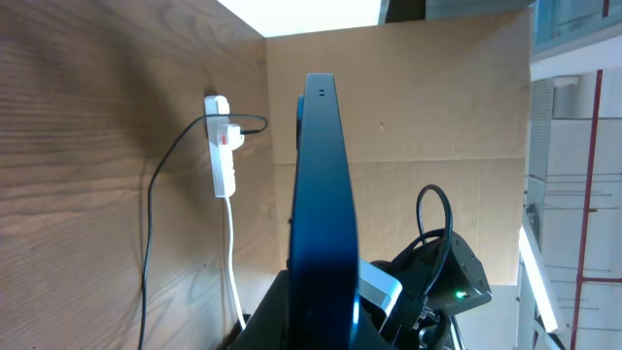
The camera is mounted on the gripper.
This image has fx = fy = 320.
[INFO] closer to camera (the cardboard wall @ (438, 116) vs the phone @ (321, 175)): the phone
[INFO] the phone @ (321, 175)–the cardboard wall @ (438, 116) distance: 94.9 centimeters
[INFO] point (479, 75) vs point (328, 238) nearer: point (328, 238)
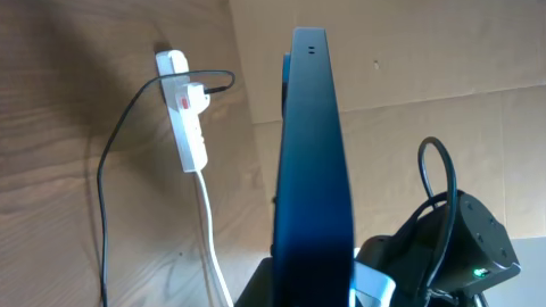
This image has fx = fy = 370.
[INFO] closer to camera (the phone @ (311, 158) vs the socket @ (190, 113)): the phone
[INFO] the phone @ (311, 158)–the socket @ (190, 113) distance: 58.8 centimeters
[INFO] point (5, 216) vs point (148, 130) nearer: point (5, 216)
